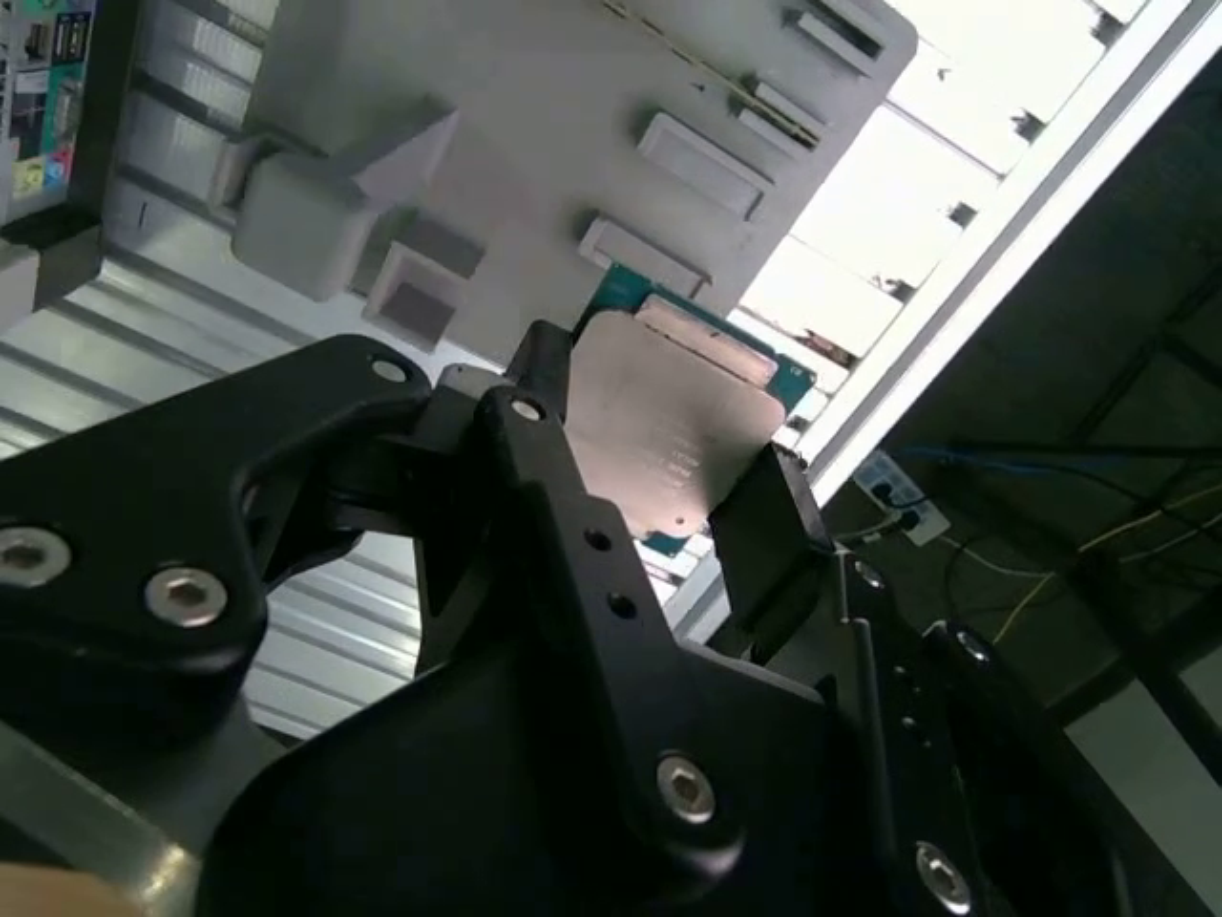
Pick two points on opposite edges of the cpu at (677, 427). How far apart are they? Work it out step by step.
Physical size ≈ 4.1 cm
Opposite edges: (571, 362), (743, 469)
Size in the image = √((743 − 571)² + (469 − 362)²) = 203 px
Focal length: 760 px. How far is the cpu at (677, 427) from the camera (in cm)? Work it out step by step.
Depth = focal length × physical size / size in the image = 760 × 4.1 / 203 = 15.3 cm
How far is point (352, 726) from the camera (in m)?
0.06
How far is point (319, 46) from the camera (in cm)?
29.2
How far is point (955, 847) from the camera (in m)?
0.07
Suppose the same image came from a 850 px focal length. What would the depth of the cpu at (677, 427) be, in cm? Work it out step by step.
Depth = focal length × physical size / size in the image = 850 × 4.1 / 203 = 17.2 cm
